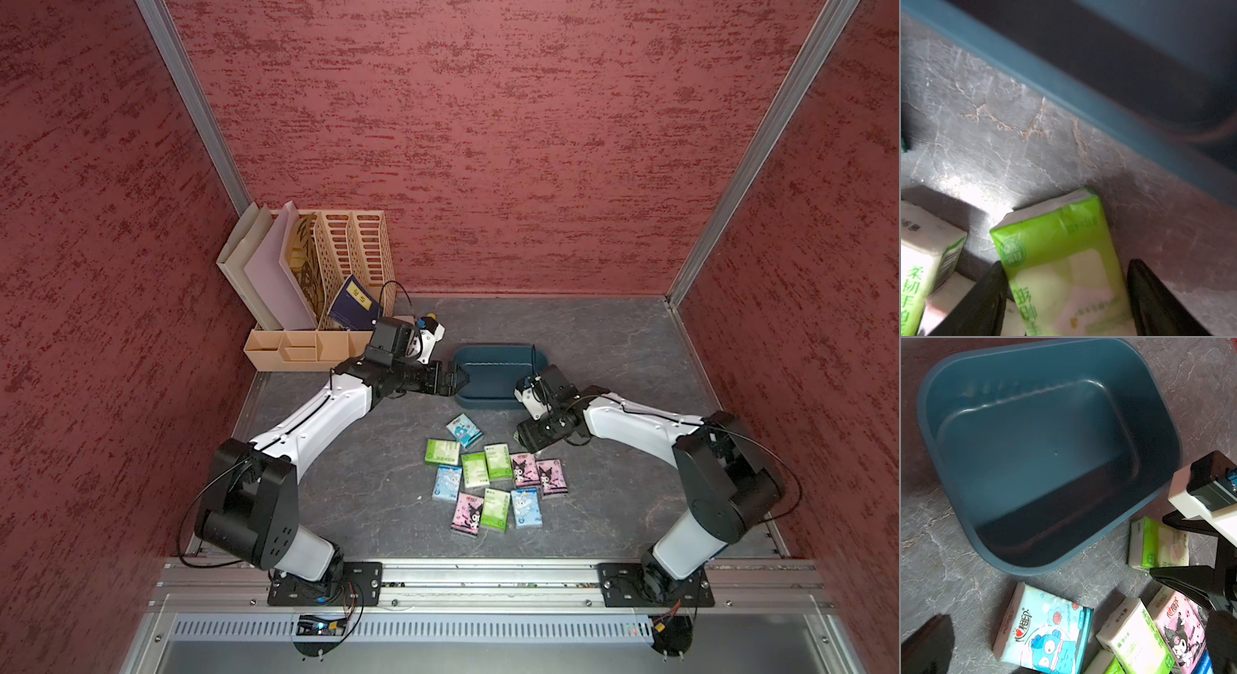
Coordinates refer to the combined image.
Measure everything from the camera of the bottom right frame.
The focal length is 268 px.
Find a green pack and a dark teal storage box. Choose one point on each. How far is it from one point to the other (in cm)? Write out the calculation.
Green pack: at (1153, 543), depth ≈ 29.8 cm
Dark teal storage box: at (1031, 373), depth ≈ 26.8 cm
Difference across the image ≈ 21.1 cm
Depth difference = 29.8 − 26.8 = 3.0 cm
Distance = √(difference across the image² + depth difference²) = √(21.1² + 3.0²) = 21.3 cm
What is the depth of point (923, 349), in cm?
24.8
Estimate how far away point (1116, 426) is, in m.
0.344
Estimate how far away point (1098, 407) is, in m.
0.335
